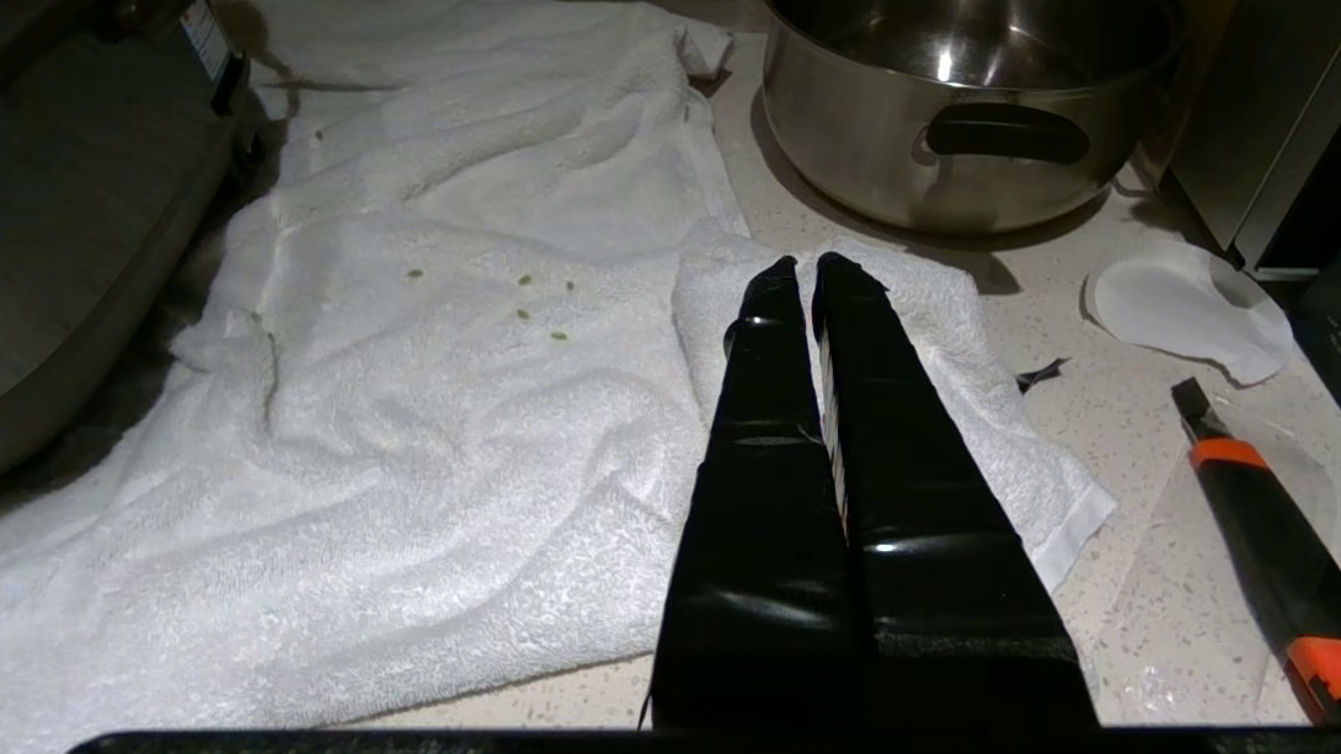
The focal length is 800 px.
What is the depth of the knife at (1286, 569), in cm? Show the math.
Physical size: about 3.8 cm
Edge pixels: (1245, 597), (1325, 545)
Size in the image = sqrt((1325 - 1245)^2 + (597 - 545)^2) = 95 px
Distance from the camera = focal length * physical size / size in the image = 800 * 3.8 / 95 = 32.0 cm
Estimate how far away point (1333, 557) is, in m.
0.316
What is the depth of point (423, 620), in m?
0.299
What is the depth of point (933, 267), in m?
0.341
